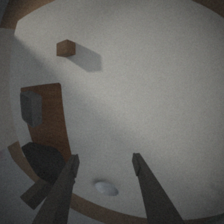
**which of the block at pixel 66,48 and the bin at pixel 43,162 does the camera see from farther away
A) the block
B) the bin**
B)

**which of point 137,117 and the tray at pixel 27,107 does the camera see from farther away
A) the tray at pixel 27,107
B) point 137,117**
A)

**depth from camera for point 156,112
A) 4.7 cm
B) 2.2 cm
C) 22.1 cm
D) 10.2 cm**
C)

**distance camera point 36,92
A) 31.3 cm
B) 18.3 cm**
A)

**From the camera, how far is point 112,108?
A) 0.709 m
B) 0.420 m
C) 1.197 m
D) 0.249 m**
D)

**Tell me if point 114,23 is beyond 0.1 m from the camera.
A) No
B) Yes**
B)

